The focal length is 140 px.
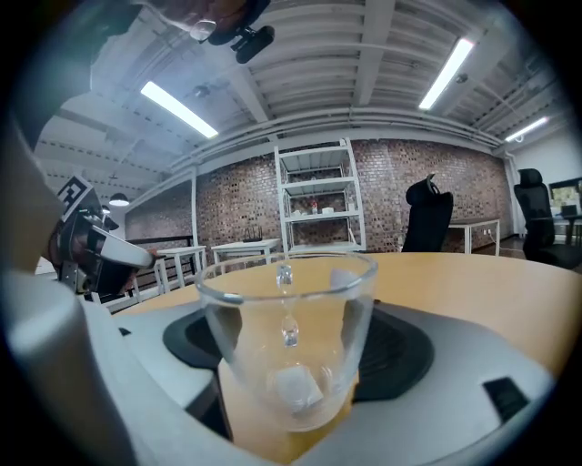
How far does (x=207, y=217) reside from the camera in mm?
2731

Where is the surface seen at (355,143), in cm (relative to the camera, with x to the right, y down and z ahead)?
(111.2, -157.4, 208.9)

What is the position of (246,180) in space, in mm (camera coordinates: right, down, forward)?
(-894, -991, 2517)

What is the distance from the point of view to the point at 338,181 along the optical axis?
153.5 cm

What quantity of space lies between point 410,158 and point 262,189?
2835 millimetres

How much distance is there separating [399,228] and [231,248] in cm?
258.6

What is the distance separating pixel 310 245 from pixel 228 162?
238.7 cm

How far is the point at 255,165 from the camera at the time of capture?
2.480m

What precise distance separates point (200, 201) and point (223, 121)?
1.773 m

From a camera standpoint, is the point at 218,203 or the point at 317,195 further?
the point at 218,203

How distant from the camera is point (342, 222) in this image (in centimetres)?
214.6

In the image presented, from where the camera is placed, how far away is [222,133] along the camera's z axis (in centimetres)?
228.3

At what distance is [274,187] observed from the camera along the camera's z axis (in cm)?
239.9

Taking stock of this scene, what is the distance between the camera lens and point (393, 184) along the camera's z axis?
1979 millimetres

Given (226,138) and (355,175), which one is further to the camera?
(226,138)

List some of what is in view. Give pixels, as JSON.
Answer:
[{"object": "cup", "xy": [286, 383]}]

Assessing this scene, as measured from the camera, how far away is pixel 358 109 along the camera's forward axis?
4.992 ft

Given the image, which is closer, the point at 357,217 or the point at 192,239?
the point at 357,217
